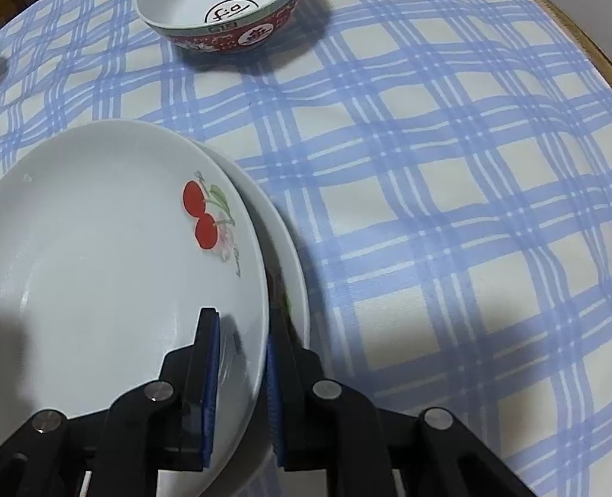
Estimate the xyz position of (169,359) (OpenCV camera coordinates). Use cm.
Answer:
(-3.7, 3.2, 9.4)

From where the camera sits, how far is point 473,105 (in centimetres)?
17.8

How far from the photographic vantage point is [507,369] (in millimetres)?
130

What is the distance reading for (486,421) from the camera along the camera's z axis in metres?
0.125

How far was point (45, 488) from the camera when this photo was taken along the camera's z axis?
4.3 cm

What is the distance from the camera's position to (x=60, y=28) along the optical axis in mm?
277

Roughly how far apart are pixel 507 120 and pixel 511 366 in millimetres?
127

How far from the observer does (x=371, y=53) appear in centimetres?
19.7

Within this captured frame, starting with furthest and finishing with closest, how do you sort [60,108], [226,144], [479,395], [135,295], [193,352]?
[60,108]
[226,144]
[135,295]
[479,395]
[193,352]

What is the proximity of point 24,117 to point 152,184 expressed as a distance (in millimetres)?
183

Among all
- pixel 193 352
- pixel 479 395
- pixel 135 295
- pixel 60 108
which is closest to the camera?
pixel 193 352

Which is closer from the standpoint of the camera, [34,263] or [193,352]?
[193,352]

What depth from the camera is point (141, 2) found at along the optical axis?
179 millimetres

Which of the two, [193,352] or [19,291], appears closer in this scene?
[193,352]

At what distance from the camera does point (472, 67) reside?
7.40 inches

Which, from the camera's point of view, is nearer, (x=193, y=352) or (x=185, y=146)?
(x=193, y=352)

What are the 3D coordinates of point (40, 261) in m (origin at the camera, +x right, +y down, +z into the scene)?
(-0.143, 0.009, 0.161)

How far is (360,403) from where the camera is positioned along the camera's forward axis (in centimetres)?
7.8

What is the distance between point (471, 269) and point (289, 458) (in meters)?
0.110

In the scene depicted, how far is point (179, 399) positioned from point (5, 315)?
0.152m

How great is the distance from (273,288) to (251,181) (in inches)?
1.84

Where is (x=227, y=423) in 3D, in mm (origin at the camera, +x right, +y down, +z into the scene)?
(-23, 56, 106)
